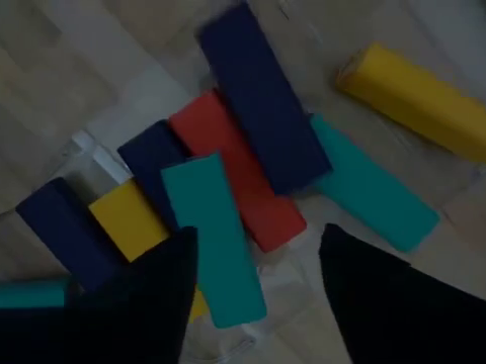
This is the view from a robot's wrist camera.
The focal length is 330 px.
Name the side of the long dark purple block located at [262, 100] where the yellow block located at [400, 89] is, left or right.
right
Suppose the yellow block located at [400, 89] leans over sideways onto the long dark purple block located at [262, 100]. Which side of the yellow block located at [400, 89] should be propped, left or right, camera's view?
left
